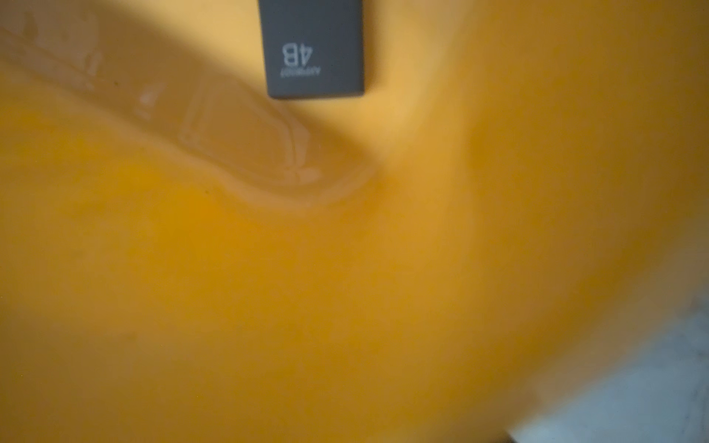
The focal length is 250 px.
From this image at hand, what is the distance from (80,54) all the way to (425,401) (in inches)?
5.89

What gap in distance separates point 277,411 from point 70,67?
11.6cm

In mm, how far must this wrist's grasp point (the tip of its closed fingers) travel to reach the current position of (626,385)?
116

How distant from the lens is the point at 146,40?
0.067 m

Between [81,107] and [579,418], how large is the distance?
0.213 m

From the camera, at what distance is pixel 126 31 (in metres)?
0.066

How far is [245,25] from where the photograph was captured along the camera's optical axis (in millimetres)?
66

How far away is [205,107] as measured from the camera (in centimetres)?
7.2

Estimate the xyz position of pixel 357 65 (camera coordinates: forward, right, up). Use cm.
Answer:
(6.0, 0.2, 3.5)

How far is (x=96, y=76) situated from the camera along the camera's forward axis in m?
0.070

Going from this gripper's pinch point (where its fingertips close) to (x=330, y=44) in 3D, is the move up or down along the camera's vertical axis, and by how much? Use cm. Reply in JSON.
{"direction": "up", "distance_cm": 8.9}

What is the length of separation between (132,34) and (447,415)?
133 mm

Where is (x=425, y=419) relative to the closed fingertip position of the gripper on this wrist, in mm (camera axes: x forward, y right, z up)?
(1, 29, -21)

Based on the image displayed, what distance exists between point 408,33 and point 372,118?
2.2 cm

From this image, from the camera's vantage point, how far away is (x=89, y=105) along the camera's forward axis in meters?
0.072

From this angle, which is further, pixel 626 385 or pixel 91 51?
pixel 626 385

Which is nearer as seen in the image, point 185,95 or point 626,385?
point 185,95

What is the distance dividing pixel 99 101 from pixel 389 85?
8.3 cm

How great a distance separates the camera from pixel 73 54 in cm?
6.8

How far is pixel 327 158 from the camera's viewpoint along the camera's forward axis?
76mm

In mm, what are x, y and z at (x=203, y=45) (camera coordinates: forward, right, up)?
(67, -39, 44)

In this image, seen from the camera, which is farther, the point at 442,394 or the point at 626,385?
the point at 626,385

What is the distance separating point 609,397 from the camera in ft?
0.345

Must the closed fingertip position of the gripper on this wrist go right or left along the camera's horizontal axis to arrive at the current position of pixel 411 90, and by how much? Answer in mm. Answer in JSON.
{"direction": "right", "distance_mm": 17}

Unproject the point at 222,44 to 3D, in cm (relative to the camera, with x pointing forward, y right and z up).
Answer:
(6.7, -3.4, 4.4)
